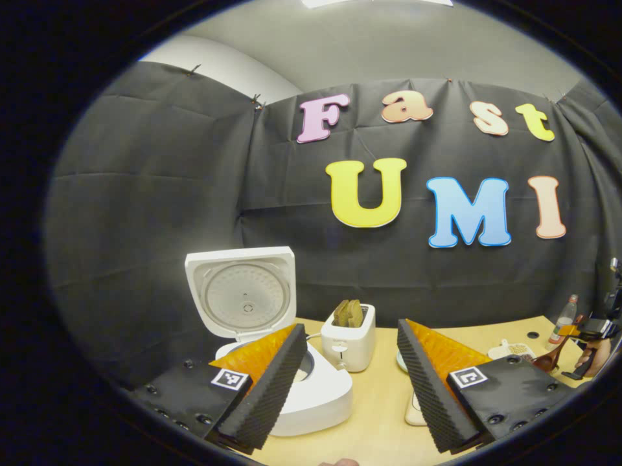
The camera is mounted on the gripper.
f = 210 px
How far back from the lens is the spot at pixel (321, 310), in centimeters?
It's 95.9 centimeters away.
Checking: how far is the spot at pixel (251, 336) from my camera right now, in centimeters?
Maybe 47.7 centimeters.
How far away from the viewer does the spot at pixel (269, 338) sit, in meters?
It's roughly 0.121 meters from the lens.
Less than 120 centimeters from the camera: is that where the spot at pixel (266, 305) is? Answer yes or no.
Yes.
